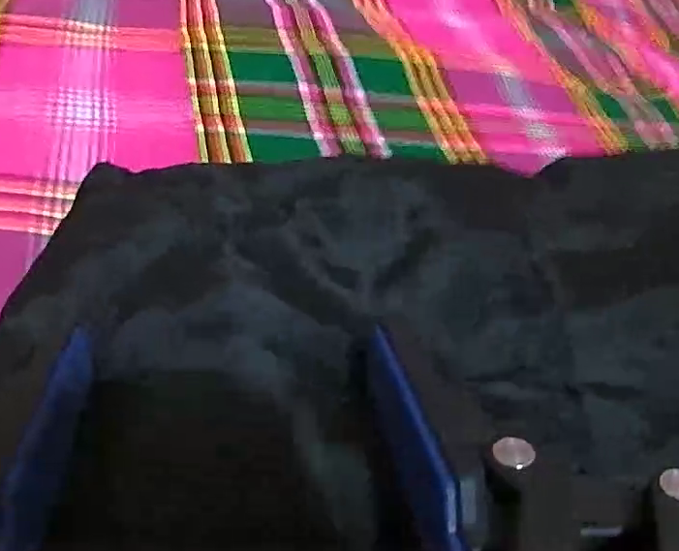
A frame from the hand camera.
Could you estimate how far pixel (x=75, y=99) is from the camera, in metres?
roughly 0.253 metres
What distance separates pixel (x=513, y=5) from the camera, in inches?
roughly 18.7 inches
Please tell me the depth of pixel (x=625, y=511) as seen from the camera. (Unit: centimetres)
roughly 7.7 centimetres
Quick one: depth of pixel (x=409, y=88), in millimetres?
roughly 341 millimetres
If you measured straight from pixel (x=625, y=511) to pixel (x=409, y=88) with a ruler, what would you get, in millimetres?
roughly 301 millimetres
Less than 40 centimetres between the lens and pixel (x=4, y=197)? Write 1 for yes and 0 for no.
1
